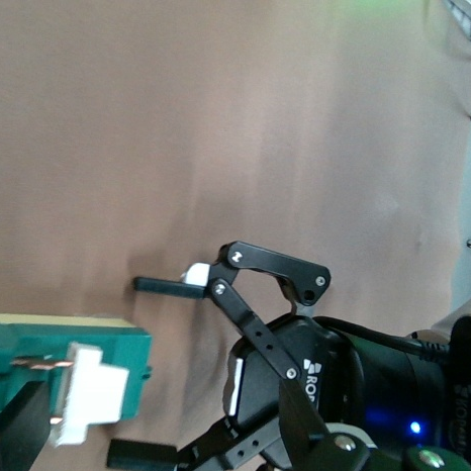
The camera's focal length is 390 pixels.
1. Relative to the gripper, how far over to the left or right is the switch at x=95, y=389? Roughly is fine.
Left by 1 inch
